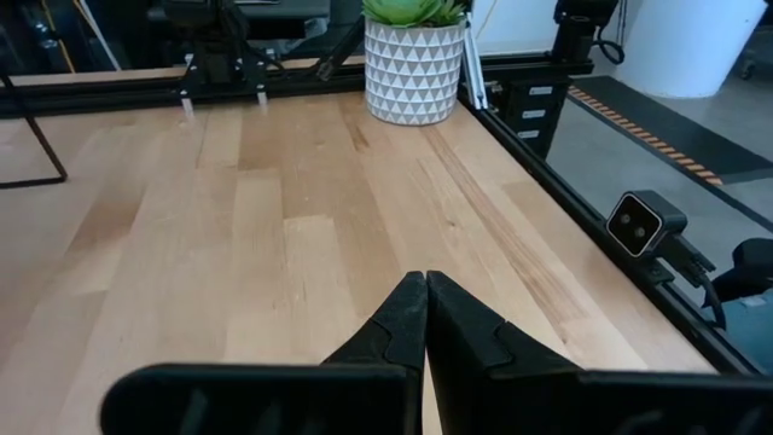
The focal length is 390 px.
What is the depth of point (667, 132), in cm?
214.8
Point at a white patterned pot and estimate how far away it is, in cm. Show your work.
Pixel: (412, 54)
Endpoints: (412, 125), (415, 28)
Apparent span = √((415 - 412)² + (125 - 28)²) = 97 px
True span ≈ 11.9 cm
Distance = focal length × true span / apparent span = 390 × 11.9 / 97 = 47.8 cm
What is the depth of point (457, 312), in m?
0.079
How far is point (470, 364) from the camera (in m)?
0.065
